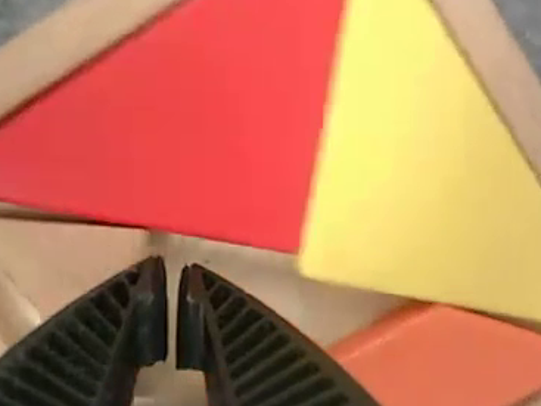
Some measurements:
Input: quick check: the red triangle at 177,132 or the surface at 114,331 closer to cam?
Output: surface at 114,331
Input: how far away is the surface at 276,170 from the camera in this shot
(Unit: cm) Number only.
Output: 13.7
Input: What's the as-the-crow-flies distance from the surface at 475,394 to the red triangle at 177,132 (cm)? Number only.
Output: 8.4
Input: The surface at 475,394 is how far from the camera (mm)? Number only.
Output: 150
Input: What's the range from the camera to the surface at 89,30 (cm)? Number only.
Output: 12.9
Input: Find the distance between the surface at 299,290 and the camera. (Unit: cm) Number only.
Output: 14.5
